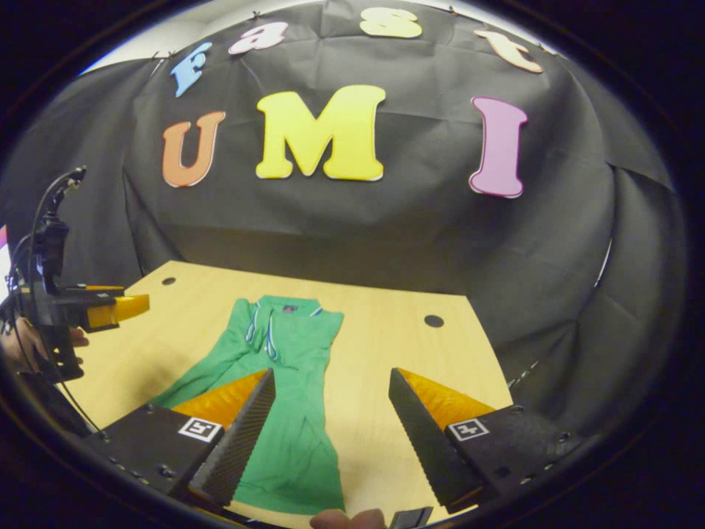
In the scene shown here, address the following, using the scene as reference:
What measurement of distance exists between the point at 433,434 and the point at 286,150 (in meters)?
0.667

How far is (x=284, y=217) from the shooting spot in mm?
616

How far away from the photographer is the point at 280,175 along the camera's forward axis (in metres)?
0.568

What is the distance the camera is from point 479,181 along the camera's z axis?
0.484m

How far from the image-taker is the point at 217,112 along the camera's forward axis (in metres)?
0.492

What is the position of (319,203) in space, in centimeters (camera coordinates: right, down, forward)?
(-8.5, -18.2, 58.7)

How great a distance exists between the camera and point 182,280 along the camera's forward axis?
637 mm

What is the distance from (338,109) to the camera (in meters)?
0.472

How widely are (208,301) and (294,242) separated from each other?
0.316 metres

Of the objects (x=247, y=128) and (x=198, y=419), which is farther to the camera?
(x=247, y=128)

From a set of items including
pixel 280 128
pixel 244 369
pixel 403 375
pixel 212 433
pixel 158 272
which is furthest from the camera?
pixel 158 272

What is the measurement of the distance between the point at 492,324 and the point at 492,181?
495 millimetres

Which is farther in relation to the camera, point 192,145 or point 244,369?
point 192,145

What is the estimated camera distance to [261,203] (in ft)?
1.990

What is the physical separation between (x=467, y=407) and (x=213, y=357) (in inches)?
17.83

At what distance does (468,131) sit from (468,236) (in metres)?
0.320

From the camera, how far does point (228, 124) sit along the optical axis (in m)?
0.511

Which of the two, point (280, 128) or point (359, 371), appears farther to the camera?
point (280, 128)

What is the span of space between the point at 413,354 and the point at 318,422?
0.847ft

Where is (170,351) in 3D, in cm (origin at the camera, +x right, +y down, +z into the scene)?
(-39.1, 21.4, 35.7)

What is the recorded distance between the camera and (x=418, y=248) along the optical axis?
2.033 feet

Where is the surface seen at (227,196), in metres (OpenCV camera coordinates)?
(-0.371, -0.237, 0.605)

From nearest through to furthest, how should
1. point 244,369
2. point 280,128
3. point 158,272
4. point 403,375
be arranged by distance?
point 403,375 → point 244,369 → point 280,128 → point 158,272
